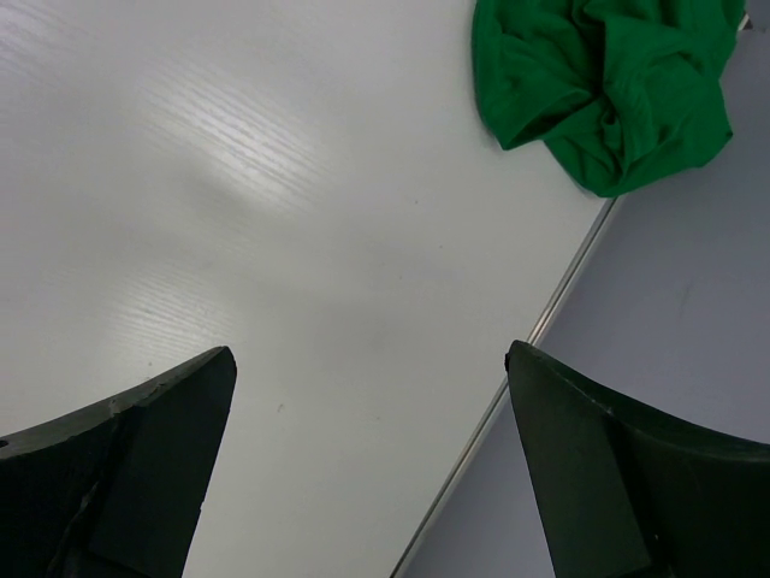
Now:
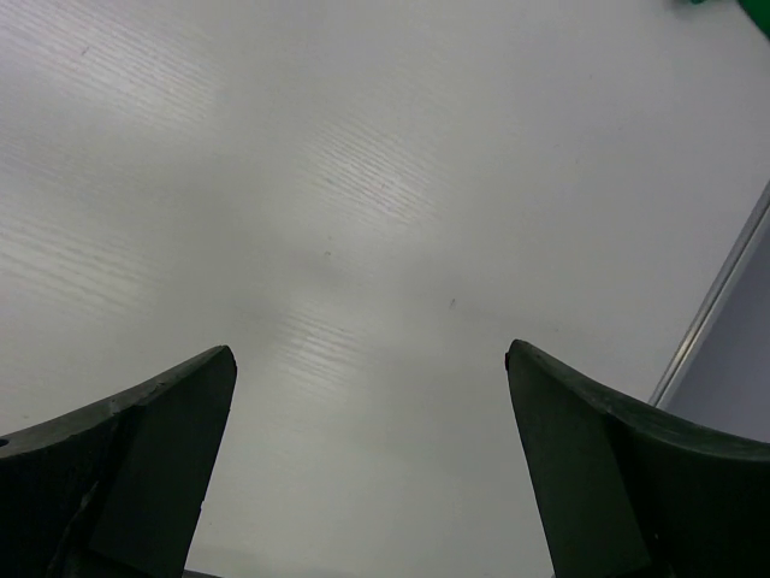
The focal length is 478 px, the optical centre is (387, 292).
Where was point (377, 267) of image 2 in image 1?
hidden
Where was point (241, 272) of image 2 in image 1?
[47, 407]
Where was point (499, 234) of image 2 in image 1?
[326, 345]
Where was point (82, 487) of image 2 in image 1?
on the gripper
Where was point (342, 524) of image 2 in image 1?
out of view
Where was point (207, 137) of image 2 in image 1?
out of view
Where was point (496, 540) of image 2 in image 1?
out of view
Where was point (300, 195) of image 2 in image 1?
[115, 328]
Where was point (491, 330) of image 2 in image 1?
[318, 426]
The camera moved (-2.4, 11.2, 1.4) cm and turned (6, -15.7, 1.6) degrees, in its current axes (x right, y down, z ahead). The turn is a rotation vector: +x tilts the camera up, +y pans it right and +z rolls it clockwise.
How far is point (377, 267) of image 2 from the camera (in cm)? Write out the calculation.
Same point in image 1: hidden, so can't triangulate
Depth by eye ≈ 30.4 cm
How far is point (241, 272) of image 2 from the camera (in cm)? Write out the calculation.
Same point in image 1: (47, 407)
Lens distortion: small
Corrected for the turn = (47, 407) rotated by (-6, 15.7, -1.6) degrees = (213, 449)
Shift in y = 449 - 272 = 177 px
Pixels from centre = 449 - 292 = 157 px
Depth = (focal length × move down - pixels from centre × move ahead) / shift = (478 × 11.2 - 157 × 1.4) / 177 = (5353.6 - 219.8) / 177 = 5133.8 / 177 = 29.0 cm
